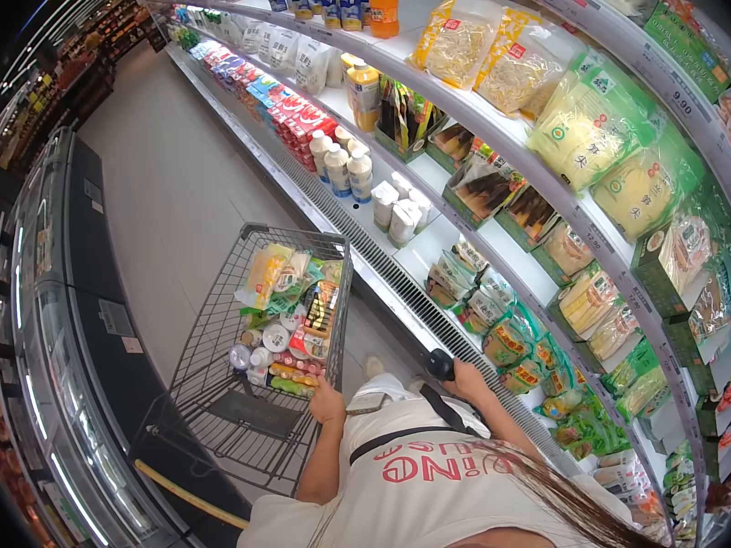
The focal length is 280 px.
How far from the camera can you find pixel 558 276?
60.7cm

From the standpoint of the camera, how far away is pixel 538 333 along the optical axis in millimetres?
773

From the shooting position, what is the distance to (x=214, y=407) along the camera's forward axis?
28.15 inches

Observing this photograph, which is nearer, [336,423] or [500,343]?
[336,423]

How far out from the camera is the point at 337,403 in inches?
22.91

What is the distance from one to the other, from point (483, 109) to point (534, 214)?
1.043 ft

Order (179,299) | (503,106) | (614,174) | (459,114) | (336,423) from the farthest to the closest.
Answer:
1. (179,299)
2. (336,423)
3. (459,114)
4. (503,106)
5. (614,174)

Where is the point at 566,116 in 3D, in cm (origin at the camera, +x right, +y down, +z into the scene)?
(29.8, -24.0, 29.0)

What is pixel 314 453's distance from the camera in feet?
1.635

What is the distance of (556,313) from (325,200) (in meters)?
0.958

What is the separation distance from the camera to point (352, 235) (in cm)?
113.6

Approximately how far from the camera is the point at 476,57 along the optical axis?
358 mm

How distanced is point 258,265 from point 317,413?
0.545 m

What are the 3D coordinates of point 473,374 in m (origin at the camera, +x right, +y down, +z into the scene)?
(0.225, 0.212, 0.533)

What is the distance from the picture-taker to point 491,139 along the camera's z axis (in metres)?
0.413

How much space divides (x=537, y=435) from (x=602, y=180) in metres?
1.018

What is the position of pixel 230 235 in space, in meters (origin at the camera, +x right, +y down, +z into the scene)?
(-0.894, -0.257, 1.696)

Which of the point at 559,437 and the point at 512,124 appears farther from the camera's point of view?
the point at 559,437

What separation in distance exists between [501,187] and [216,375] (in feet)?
3.366

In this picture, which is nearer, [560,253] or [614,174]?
[614,174]

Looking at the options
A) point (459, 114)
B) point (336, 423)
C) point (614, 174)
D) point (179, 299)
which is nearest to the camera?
point (614, 174)

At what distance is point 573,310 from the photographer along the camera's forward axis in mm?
563

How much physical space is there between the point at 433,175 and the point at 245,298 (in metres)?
0.704
